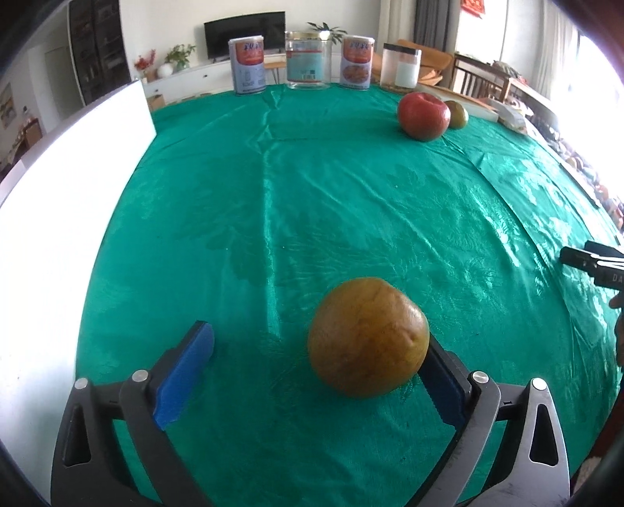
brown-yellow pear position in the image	(367, 337)
